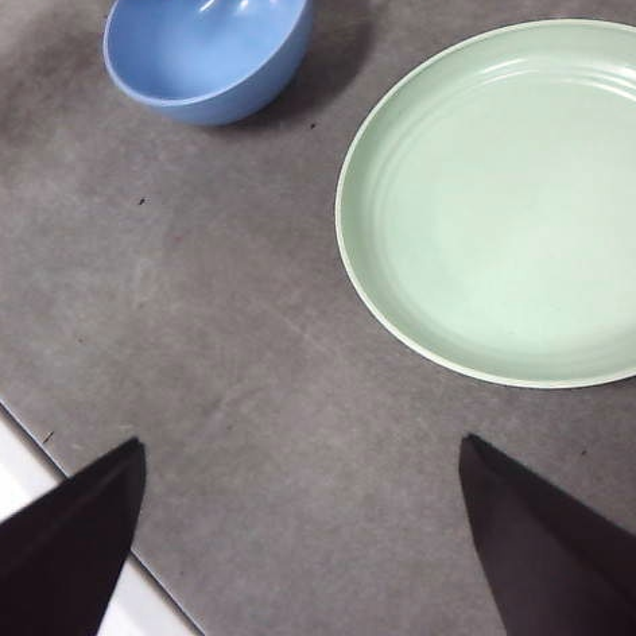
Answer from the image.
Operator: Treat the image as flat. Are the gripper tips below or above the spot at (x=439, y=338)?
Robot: In the image, the gripper tips are below the spot at (x=439, y=338).
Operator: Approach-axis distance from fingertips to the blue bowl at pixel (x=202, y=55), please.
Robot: Approximately 355 mm.
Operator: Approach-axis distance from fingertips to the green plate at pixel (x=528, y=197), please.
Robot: Approximately 216 mm.
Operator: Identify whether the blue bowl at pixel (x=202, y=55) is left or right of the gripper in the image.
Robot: Left, no doubt.
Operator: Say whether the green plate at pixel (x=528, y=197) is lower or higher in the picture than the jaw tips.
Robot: In the picture, the green plate at pixel (x=528, y=197) appears higher than the jaw tips.
